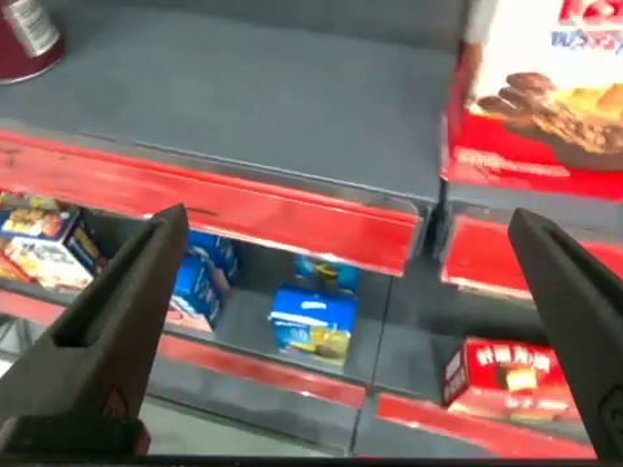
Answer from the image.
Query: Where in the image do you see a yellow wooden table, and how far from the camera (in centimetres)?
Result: There isn't a yellow wooden table in this view.
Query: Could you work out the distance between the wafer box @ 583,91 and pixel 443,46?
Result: 15.5 centimetres
